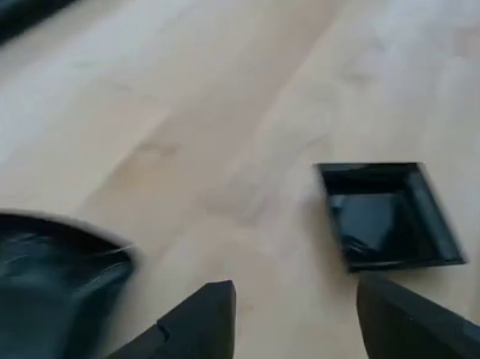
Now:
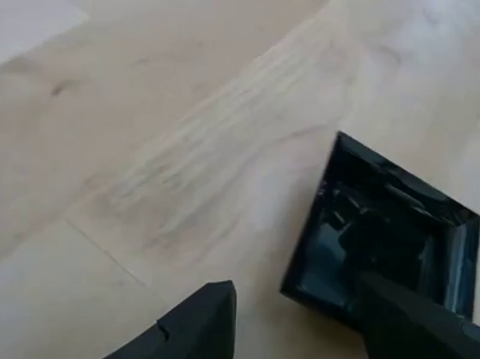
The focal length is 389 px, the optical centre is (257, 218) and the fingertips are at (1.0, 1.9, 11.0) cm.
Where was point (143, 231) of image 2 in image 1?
[238, 216]
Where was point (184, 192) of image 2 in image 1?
[255, 190]
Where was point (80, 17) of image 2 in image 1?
[166, 111]
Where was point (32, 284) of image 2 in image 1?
[191, 254]
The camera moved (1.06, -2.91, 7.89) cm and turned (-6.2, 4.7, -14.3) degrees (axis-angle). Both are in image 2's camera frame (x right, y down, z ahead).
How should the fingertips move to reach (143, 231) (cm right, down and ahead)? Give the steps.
Match in image 1: (238, 216)
Lens distortion: small
With the camera's turn undone = (238, 216) rotated by (6.2, -4.7, 14.3) degrees = (212, 165)
Disparity in x = 212 - 143 = 69 px
Pixels from centre = 212 - 257 = -45 px
Depth = (focal length * move right - pixels from centre * move ahead) / disparity = (389 * 1.06 - (-45) * 7.89) / 69 = (412.34 - (-355.05)) / 69 = 767.39 / 69 = 11.1 cm
Right of the camera = (x - centre x) * depth / focal length = (143 - 257) * 11.1 / 389 = -3.3 cm
Down from the camera = (y - centre y) * depth / focal length = (231 - 218) * 11.1 / 389 = 0.4 cm
Offset = (right, down, depth) - fingertips = (-3.3, 0.4, 11.1) - (1.0, 1.9, 11.0) = (-4.3, -1.5, 0.1) cm
Would the fingertips close on that exact spot? maybe
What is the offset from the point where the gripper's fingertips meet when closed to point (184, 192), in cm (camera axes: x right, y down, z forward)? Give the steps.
Match in image 1: (255, 190)
Lens distortion: small
With the camera's turn undone = (255, 190) rotated by (6.2, -4.7, 14.3) degrees = (235, 144)
Disparity in x = 235 - 184 = 51 px
Pixels from centre = 235 - 257 = -22 px
Depth = (focal length * move right - pixels from centre * move ahead) / disparity = (389 * 1.06 - (-22) * 7.89) / 51 = (412.34 - (-173.58)) / 51 = 585.92 / 51 = 11.5 cm
Right of the camera = (x - centre x) * depth / focal length = (184 - 257) * 11.5 / 389 = -2.2 cm
Down from the camera = (y - centre y) * depth / focal length = (192 - 218) * 11.5 / 389 = -0.8 cm
Offset = (right, down, depth) - fingertips = (-2.2, -0.8, 11.5) - (1.0, 1.9, 11.0) = (-3.2, -2.7, 0.5) cm
Would the fingertips close on that exact spot? no
